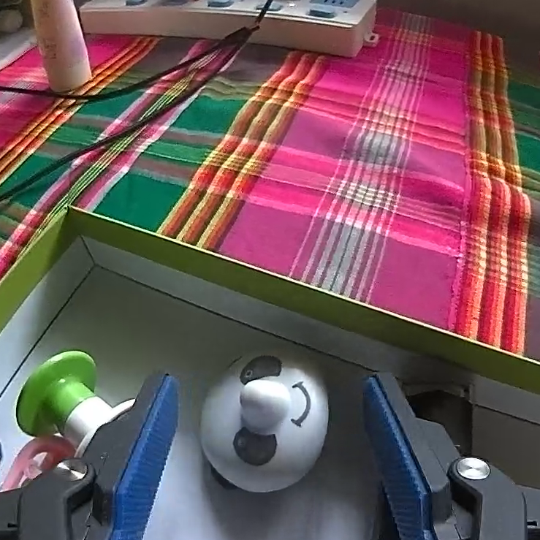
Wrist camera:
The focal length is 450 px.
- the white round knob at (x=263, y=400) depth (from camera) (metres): 0.117
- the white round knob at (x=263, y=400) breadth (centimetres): 1.4
